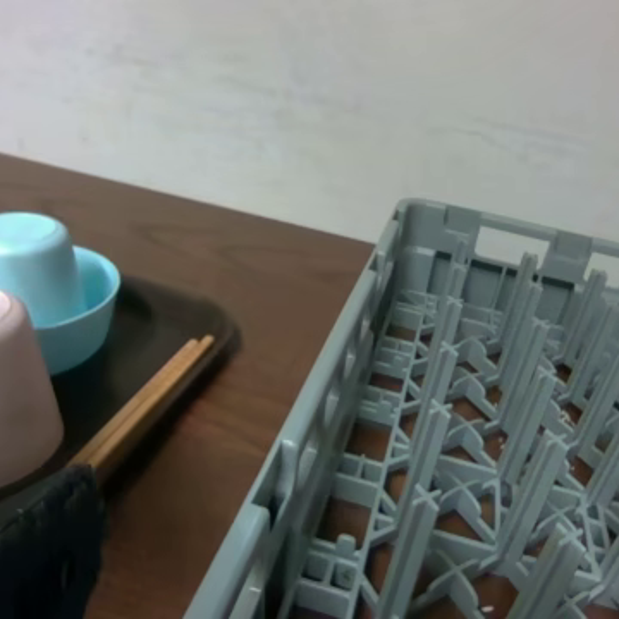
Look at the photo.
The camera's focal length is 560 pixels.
### Could you estimate how far the brown tray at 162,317 is from the fingertips of the gripper?
About 371 mm straight-line.

### can u tell if the light blue bowl at 71,341 is left or right of gripper
Looks like left.

### How much does the wrist need to advance for the fingertips to be even with the light blue bowl at 71,341?
Still 227 mm.

